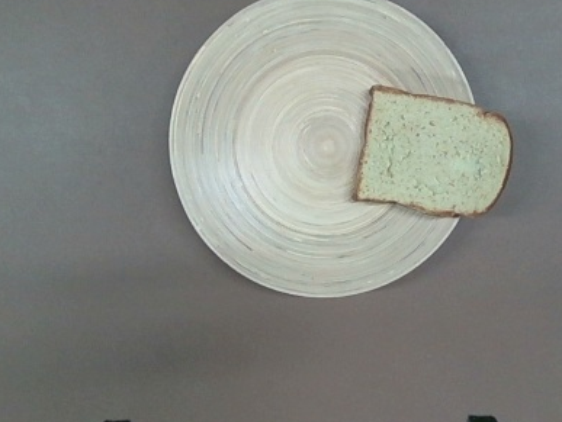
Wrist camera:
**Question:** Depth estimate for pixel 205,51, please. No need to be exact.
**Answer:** 55 cm

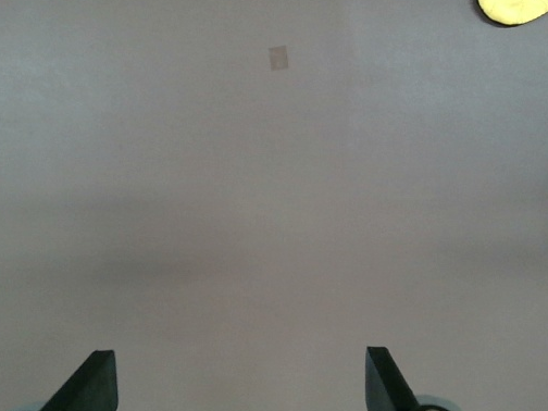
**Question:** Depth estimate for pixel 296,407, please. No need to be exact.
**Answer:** 66 cm

